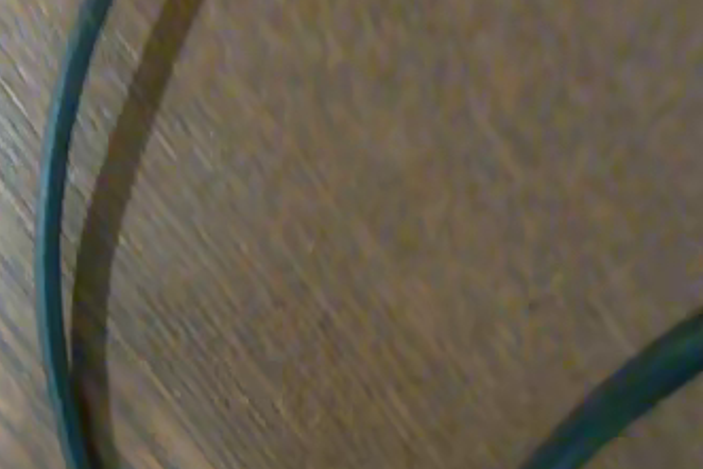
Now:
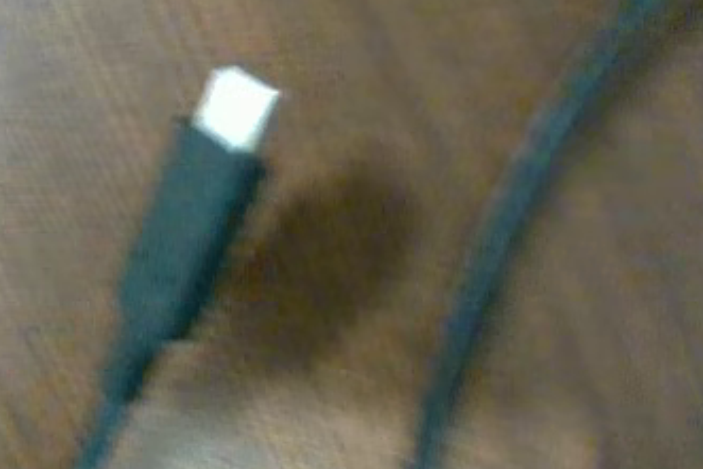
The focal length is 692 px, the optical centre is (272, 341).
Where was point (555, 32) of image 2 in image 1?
[48, 392]
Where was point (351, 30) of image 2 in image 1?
out of view
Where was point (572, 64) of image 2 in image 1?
[67, 413]
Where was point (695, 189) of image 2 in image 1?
out of view
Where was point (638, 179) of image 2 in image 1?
out of view
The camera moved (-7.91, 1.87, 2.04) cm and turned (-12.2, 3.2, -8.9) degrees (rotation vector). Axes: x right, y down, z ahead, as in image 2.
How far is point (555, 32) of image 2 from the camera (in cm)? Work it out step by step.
Same point in image 1: (48, 392)
Lens distortion: small
With the camera's turn undone = (48, 392) rotated by (12.2, -3.2, 8.9) degrees = (8, 204)
Disparity in x = 8 − 555 = -547 px
Pixels from centre = 8 − 272 = -264 px
Depth = (focal length × move right − pixels from centre × move ahead) / disparity = (692 × (-7.91) − (-264) × 2.04) / (-547) = (-5473.72 − (-538.56)) / (-547) = -4935.16 / (-547) = 9.0 cm
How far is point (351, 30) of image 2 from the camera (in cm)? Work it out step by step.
Same point in image 1: out of view, so can't triangulate
Depth by eye ≈ 8.9 cm
